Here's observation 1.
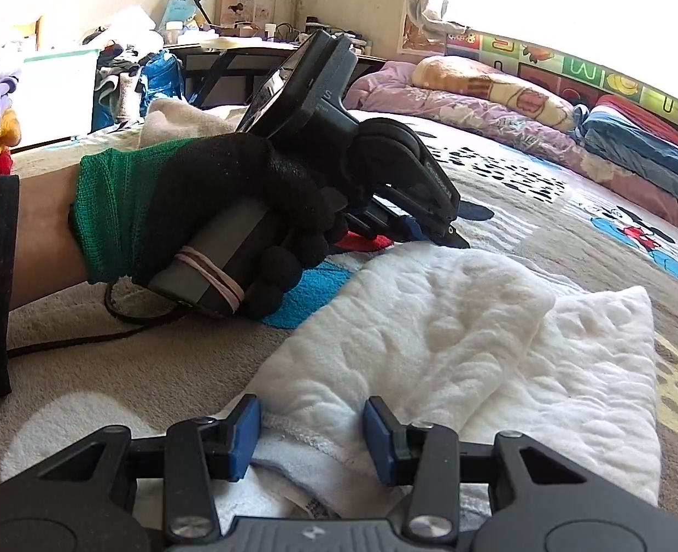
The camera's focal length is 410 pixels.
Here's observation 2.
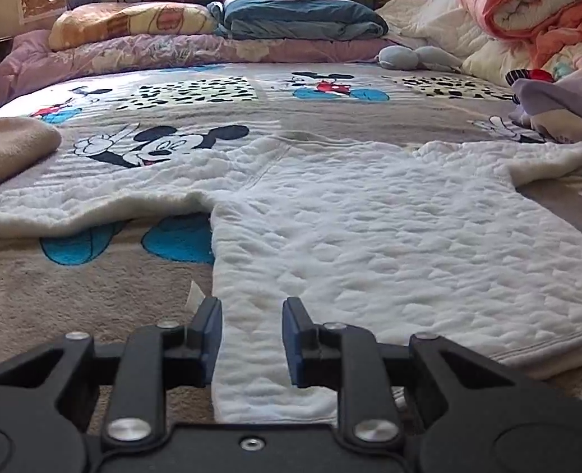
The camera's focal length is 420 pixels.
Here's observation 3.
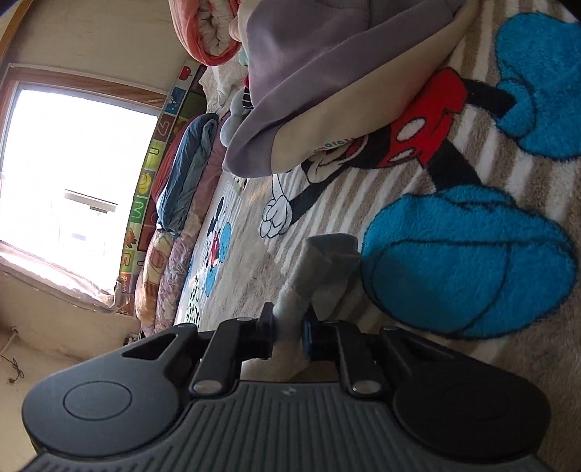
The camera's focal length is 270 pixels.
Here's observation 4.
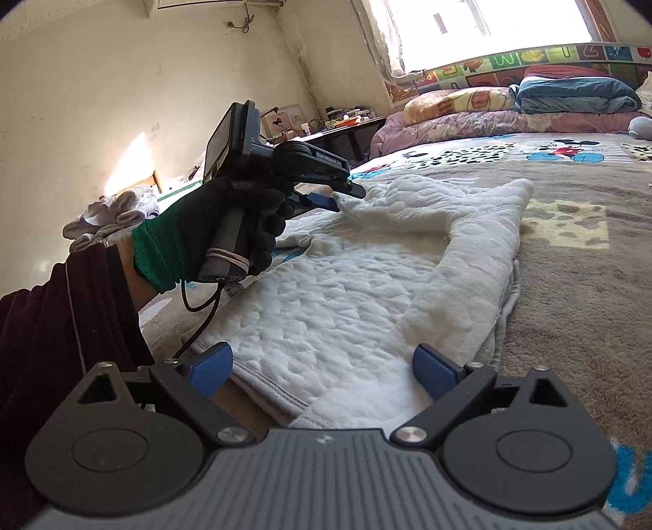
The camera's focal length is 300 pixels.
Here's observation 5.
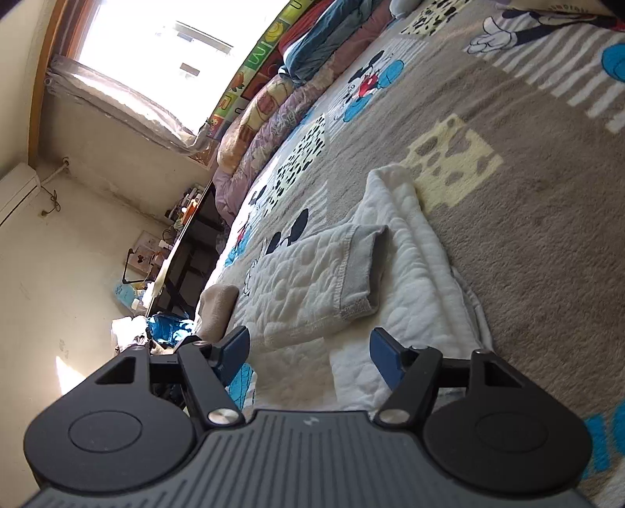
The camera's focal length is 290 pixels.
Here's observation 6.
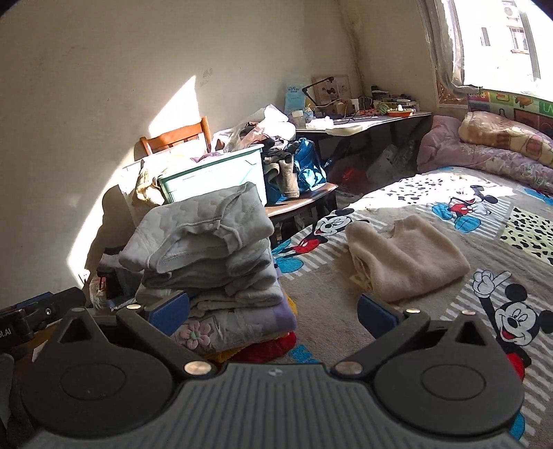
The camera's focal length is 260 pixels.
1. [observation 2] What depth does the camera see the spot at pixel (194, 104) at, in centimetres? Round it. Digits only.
72
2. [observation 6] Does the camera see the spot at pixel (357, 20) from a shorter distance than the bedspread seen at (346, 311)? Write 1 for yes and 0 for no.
0
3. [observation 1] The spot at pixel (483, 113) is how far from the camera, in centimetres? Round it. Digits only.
117
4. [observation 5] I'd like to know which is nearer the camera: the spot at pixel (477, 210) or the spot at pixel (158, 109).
spot at pixel (477, 210)
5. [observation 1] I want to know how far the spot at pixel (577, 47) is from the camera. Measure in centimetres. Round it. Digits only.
131
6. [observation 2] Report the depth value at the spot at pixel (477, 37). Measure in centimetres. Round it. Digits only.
122
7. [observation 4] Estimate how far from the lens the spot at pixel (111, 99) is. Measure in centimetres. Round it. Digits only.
132
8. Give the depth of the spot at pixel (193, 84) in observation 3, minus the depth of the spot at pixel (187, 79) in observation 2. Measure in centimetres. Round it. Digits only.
30
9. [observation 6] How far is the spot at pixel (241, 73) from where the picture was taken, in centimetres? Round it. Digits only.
141
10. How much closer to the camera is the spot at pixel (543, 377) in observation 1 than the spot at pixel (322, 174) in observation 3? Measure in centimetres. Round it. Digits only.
5
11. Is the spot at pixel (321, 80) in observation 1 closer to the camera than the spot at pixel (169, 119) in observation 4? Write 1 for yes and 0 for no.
1
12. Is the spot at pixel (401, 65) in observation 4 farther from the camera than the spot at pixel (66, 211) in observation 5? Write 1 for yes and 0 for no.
0
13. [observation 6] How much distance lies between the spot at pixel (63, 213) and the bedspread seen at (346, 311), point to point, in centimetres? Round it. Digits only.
154
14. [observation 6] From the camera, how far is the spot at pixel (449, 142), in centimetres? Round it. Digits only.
111
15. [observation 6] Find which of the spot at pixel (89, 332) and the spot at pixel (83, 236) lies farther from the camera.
spot at pixel (83, 236)
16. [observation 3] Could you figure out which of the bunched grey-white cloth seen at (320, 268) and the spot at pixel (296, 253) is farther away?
spot at pixel (296, 253)
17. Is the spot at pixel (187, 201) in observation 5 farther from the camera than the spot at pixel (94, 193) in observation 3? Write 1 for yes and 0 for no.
1
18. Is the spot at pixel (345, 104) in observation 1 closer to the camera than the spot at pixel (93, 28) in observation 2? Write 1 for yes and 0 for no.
0
